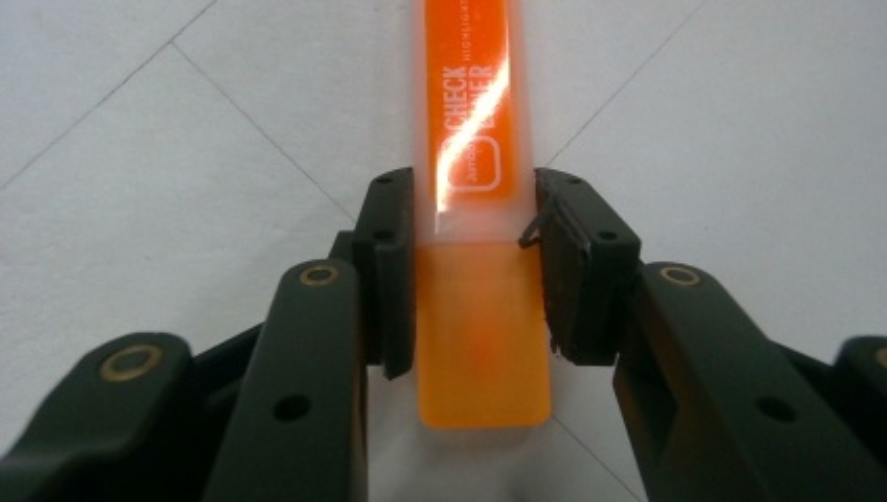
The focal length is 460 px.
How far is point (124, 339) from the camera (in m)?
0.06
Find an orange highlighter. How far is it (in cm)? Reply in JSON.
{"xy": [482, 346], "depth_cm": 8.3}
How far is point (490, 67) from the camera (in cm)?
9.0
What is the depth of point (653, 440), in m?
0.07
